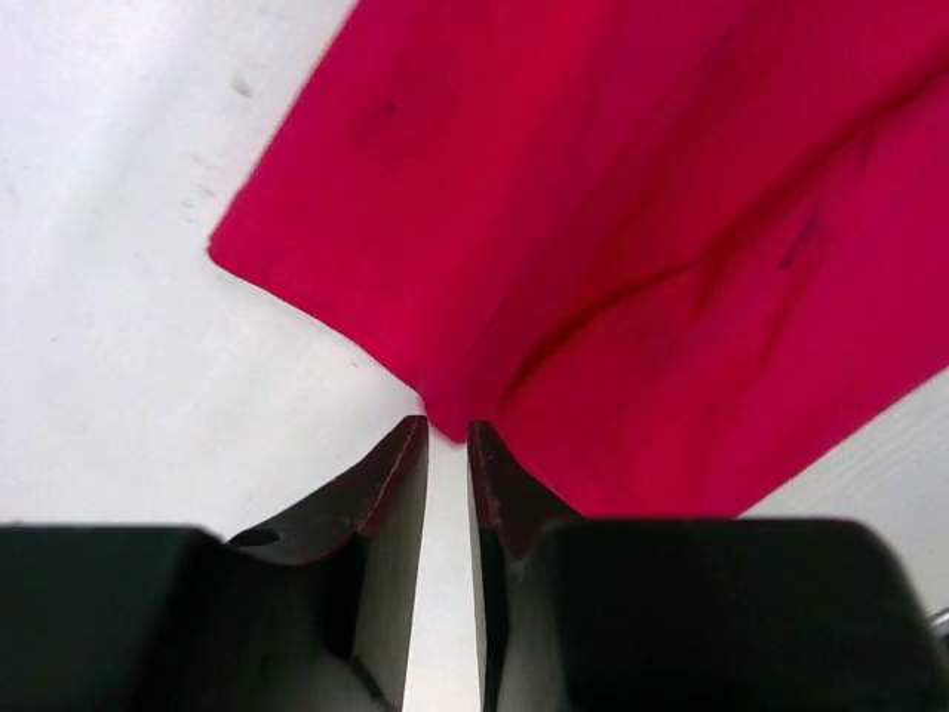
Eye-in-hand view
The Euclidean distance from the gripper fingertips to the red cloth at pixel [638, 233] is 9cm.
